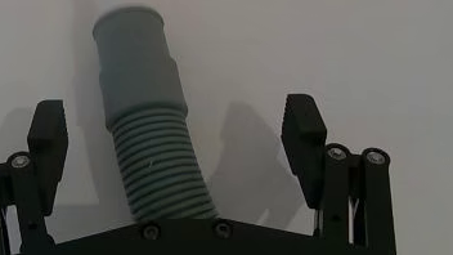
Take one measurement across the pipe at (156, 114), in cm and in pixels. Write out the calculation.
Actual size ≈ 2.7 cm
Edge pixels: (106, 128), (186, 106)
Apparent size = sqrt((186 - 106)^2 + (128 - 106)^2) = 83 px
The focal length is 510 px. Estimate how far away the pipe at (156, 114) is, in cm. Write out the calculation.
Depth = focal length * actual size / apparent size = 510 * 2.7 / 83 = 16.6 cm
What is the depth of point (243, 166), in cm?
17.9
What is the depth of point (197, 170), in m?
0.156
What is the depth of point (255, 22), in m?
0.204
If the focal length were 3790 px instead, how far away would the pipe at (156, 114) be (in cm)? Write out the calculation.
Depth = focal length * actual size / apparent size = 3790 * 2.7 / 83 = 123.3 cm
